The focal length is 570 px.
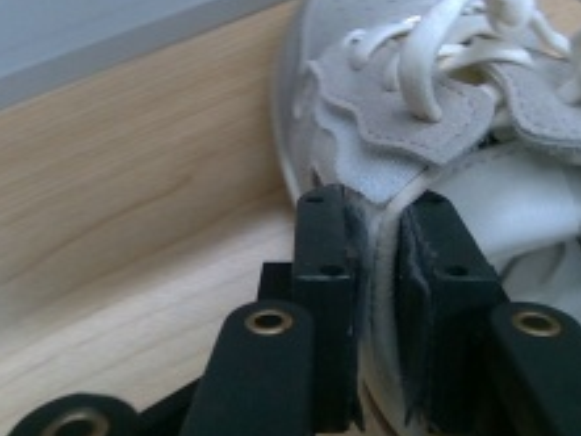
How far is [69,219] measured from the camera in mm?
167

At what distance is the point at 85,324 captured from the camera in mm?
156

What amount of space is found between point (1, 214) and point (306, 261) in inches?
4.77

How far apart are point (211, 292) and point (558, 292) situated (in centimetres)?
8.9

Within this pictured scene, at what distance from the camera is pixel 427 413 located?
0.264ft

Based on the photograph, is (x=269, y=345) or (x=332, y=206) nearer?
(x=269, y=345)

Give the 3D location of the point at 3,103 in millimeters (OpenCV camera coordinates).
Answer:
(-89, -36, 180)

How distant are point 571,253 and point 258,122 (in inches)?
3.83

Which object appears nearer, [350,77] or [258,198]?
[350,77]

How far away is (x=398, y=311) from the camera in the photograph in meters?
0.09

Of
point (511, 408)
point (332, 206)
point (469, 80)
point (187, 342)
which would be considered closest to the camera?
point (511, 408)

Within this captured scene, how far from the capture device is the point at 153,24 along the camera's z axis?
18.2 centimetres

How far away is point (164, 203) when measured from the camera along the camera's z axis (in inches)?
6.66

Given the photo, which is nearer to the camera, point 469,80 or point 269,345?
point 269,345

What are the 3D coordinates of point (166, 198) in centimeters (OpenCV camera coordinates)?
(-3.6, -0.6, 17.0)

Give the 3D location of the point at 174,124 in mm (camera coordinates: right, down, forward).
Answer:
(-36, -29, 179)

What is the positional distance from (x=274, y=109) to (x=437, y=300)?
0.11 meters

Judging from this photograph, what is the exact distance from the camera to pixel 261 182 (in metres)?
0.17

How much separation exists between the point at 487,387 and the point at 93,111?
0.487 feet

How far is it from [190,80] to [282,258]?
0.07 metres

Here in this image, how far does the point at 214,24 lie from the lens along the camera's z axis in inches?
7.53

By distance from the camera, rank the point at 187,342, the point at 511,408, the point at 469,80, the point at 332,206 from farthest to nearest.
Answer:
the point at 187,342 > the point at 469,80 > the point at 332,206 > the point at 511,408

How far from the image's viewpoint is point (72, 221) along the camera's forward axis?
16.7 centimetres
